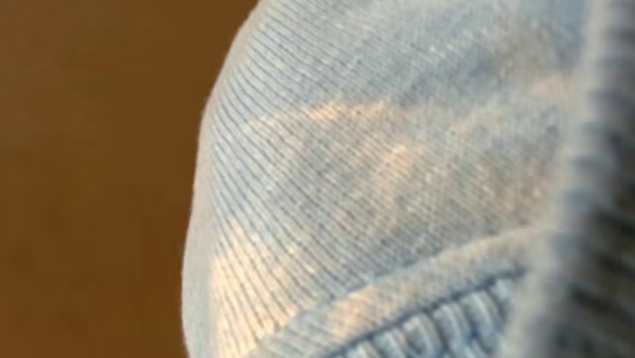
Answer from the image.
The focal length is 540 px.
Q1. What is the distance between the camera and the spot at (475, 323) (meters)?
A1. 0.063 m

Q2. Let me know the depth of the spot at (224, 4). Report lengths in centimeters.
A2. 20.5 cm

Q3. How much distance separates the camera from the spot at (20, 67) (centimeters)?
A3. 21.5 cm

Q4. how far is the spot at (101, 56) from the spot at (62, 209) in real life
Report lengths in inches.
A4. 4.3 in

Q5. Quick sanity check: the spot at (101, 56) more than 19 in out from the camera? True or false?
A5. false

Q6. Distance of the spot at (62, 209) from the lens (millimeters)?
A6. 287 mm

